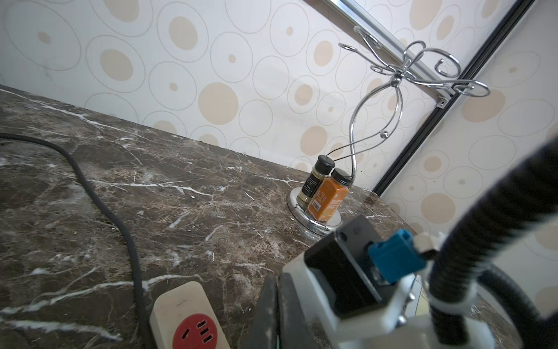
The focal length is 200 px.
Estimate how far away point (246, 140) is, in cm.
60.9
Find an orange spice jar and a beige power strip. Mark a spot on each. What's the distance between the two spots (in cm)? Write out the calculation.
Orange spice jar: pixel (332, 192), depth ≈ 39.1 cm
Beige power strip: pixel (183, 303), depth ≈ 18.8 cm
Offset across the image ≈ 21.8 cm
Depth offset = 39.1 - 18.8 = 20.3 cm
Distance = √(offset across the image² + depth offset²) = √(21.8² + 20.3²) = 29.8 cm
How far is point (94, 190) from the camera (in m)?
0.27
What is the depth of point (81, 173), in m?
0.28
